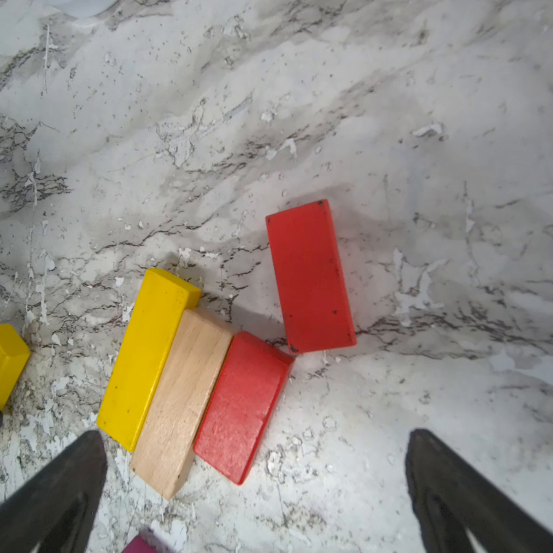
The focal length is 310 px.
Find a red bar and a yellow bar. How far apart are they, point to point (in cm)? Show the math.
Red bar: at (255, 369), depth ≈ 14.7 cm
Yellow bar: at (167, 294), depth ≈ 16.5 cm
Difference in the image plane ≈ 5.7 cm
Depth difference = 16.5 - 14.7 = 1.8 cm
Straight-line distance = √(difference in the image plane² + depth difference²) = √(5.7² + 1.8²) = 6.0 cm
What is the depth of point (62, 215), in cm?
21.2
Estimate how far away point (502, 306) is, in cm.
12.4
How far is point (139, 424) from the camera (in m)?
0.170
